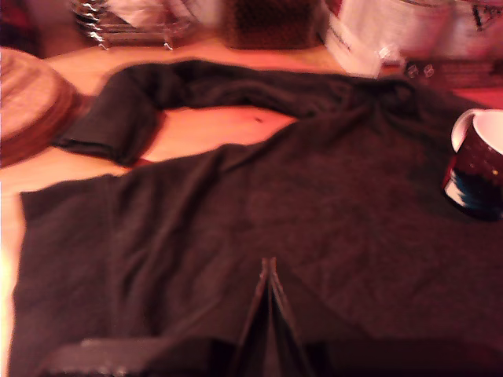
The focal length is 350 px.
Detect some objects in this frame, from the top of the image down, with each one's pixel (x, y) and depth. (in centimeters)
metal wire rack: [174, 20]; 50.2 cm
dark woven basket: [267, 24]; 51.8 cm
round wooden board: [37, 103]; 33.8 cm
dark mug: [473, 181]; 33.0 cm
black long-sleeve shirt: [348, 196]; 34.3 cm

